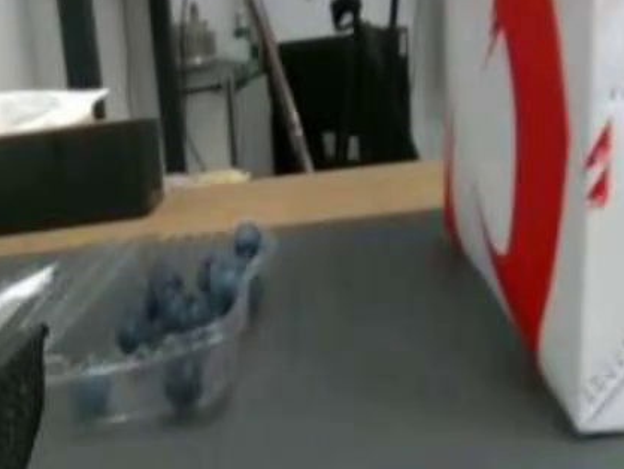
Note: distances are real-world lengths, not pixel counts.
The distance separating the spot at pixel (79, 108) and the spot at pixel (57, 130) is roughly 6 cm.
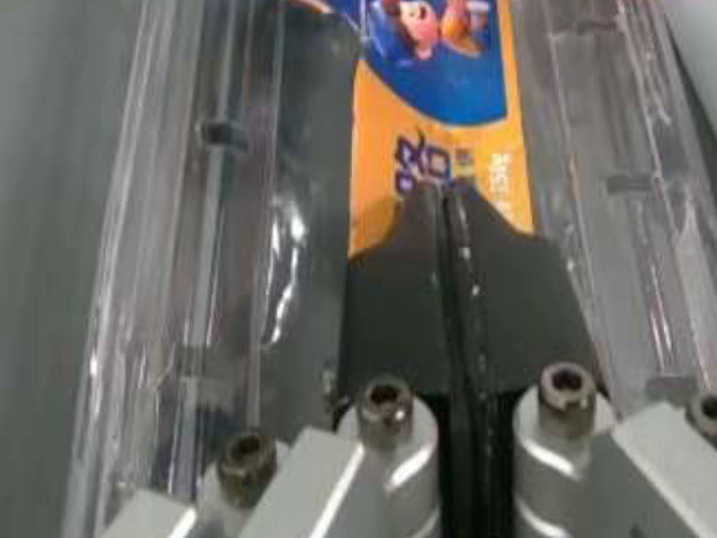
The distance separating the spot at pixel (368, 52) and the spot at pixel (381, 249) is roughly 5 cm.
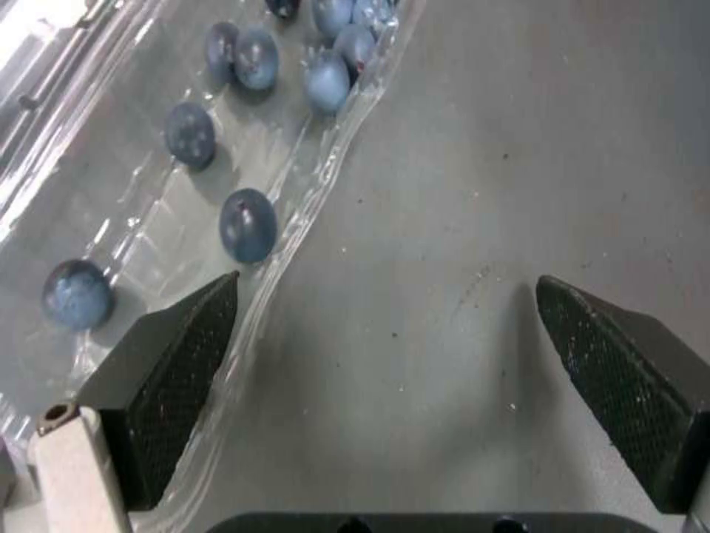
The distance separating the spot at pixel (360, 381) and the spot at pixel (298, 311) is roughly 3 cm.
